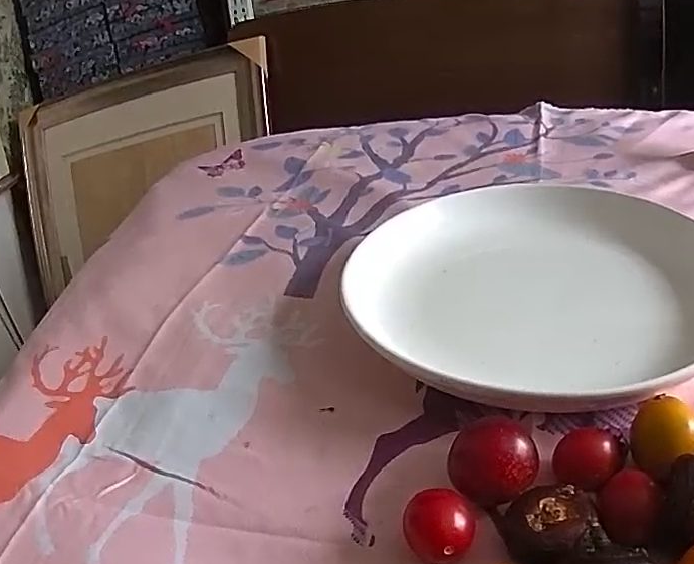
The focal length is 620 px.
**Question:** How far would I have to move to get from point (522, 272) to point (210, 489) in a straight line? (in inches) Answer in JSON.
**Answer:** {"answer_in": 10.0}

**Question:** Depth-wise, how much farther is point (267, 265) than point (210, 489)? (in inches) Answer in JSON.
**Answer:** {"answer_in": 8.1}

**Question:** How far is it from point (11, 332) over to point (359, 453)? (in inches) Answer in JSON.
**Answer:** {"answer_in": 56.7}

**Question:** By how much does the camera's distance to point (216, 162) exceed its distance to point (400, 181)? (in inches) Answer in JSON.
**Answer:** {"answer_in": 6.6}

**Question:** Guess how far point (11, 332) is from the lens. (in inches) Answer in JSON.
**Answer:** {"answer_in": 56.8}

**Question:** Which is closer to where the photo was taken from, point (522, 272) or point (359, 453)? Answer in JSON.
**Answer:** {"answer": "point (359, 453)"}

**Question:** Could you tell me how far apart point (267, 265) and point (400, 181) really are? (in inches) Answer in JSON.
**Answer:** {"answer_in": 7.5}

